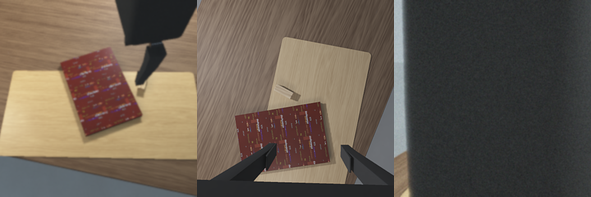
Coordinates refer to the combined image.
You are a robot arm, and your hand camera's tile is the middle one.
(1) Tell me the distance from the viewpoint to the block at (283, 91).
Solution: Somewhere near 362 mm.
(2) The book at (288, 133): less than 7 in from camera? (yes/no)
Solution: No.
